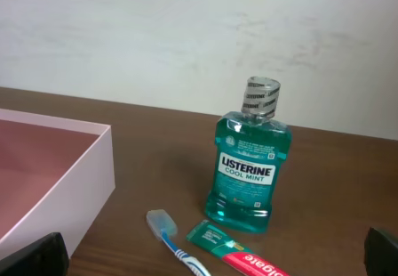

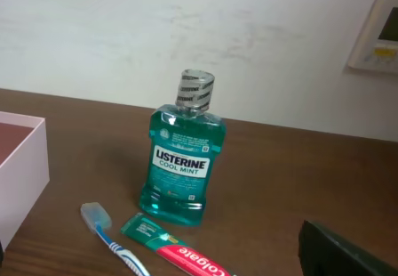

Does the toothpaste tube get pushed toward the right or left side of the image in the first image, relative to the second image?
right

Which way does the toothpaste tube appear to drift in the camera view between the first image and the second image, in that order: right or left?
left

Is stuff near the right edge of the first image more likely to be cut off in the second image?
no

